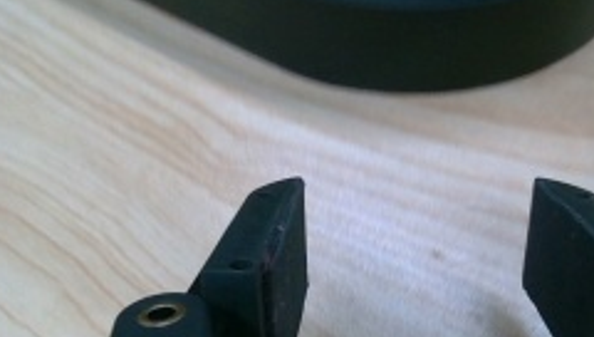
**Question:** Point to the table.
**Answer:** (35, 154)

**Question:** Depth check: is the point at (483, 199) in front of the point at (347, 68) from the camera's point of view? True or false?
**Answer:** True.

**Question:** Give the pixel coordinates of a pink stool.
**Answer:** This photo doesn't show any pink stool.

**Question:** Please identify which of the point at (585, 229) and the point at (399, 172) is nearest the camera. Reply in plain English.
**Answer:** In the comparison between the point at (585, 229) and the point at (399, 172), the closer to the camera is the point at (585, 229).

